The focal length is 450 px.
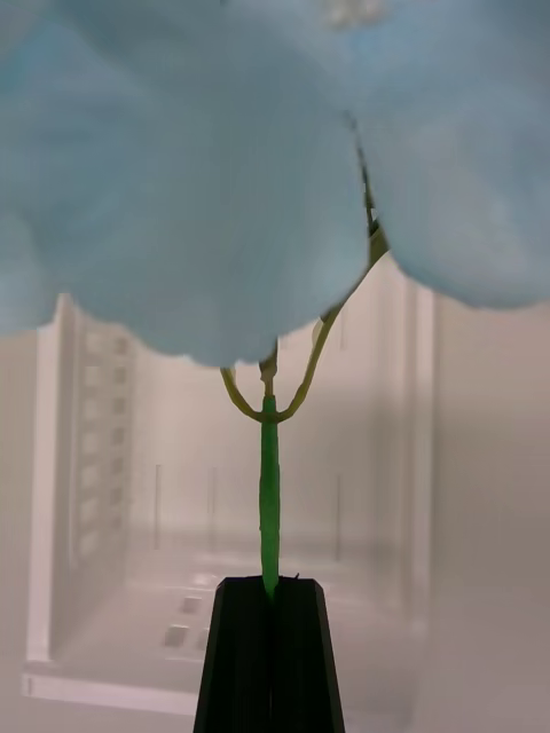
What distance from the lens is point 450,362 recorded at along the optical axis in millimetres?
380

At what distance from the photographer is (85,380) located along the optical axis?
33.0cm

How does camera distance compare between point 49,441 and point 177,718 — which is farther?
point 177,718

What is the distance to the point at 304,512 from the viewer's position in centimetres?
38.1

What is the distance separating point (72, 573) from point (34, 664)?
5.8 cm

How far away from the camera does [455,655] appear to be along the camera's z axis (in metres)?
0.372

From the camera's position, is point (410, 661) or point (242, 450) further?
point (242, 450)

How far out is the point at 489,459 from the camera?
375 mm

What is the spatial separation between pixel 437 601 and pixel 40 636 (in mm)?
304

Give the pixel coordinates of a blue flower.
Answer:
[206, 173]

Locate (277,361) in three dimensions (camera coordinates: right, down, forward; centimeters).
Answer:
(0.5, -0.5, 38.8)

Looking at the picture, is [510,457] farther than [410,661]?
Yes

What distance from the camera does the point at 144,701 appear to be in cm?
28.0

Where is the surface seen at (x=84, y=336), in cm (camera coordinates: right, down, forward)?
(-13.7, -2.2, 32.6)

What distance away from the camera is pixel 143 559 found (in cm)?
39.4

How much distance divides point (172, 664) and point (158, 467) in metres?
0.151

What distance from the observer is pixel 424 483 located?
13.60 inches

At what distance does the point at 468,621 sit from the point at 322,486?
0.165 m
